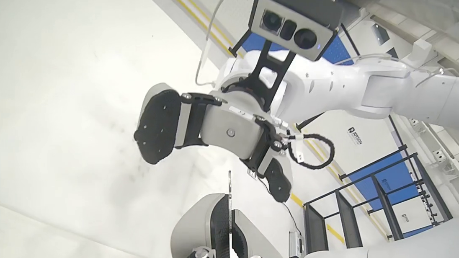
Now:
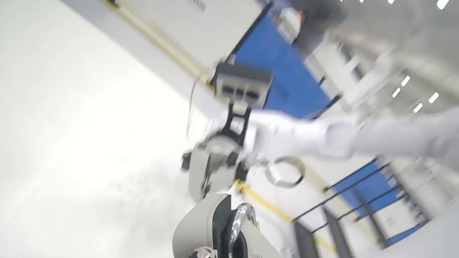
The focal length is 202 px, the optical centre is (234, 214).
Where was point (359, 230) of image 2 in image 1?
[371, 222]
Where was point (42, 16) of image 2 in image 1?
out of view
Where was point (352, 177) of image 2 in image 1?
[371, 167]
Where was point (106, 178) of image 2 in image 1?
[108, 121]
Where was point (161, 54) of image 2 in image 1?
[183, 15]
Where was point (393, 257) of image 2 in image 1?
[422, 245]
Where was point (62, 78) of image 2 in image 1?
[70, 10]
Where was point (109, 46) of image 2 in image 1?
out of view
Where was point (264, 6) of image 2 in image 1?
out of view
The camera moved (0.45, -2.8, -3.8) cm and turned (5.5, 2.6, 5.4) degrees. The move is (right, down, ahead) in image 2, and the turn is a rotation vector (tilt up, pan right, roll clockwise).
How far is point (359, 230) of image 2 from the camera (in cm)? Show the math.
Same point in image 1: (371, 222)
Lens distortion: small
Corrected for the turn = (371, 222) rotated by (-5.5, -2.6, -5.4) degrees = (360, 229)
Shift in x = 360 - 359 = 1 px, too small to triangulate
Estimated depth ≈ 487.0 cm
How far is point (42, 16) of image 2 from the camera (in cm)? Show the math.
Same point in image 1: out of view, so can't triangulate
Estimated depth ≈ 36.1 cm
